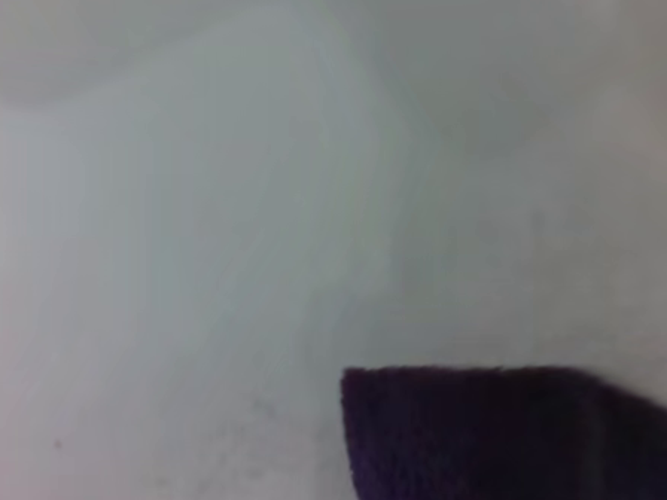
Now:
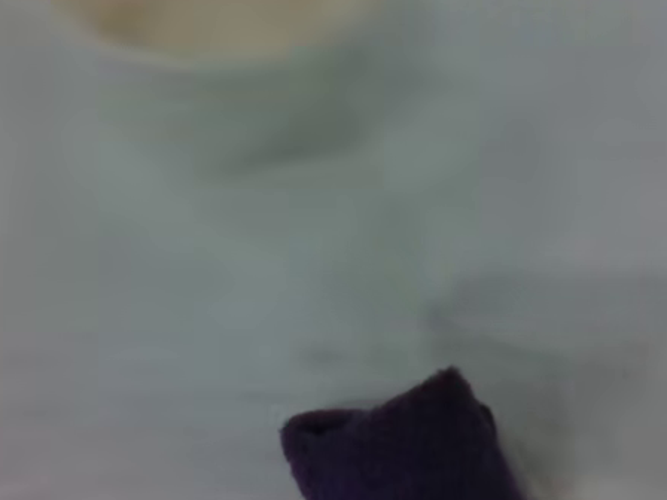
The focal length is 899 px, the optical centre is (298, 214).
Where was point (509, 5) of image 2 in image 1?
out of view
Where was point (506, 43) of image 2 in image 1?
out of view
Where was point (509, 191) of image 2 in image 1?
out of view
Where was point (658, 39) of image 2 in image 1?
out of view
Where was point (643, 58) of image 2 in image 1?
out of view
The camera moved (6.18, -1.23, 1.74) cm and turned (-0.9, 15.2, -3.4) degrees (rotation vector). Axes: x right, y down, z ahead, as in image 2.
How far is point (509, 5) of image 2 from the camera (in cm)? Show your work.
Same point in image 1: out of view, so can't triangulate
Estimated depth ≈ 29.5 cm
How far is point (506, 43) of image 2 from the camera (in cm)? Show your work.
Same point in image 1: out of view, so can't triangulate
Estimated depth ≈ 29.3 cm
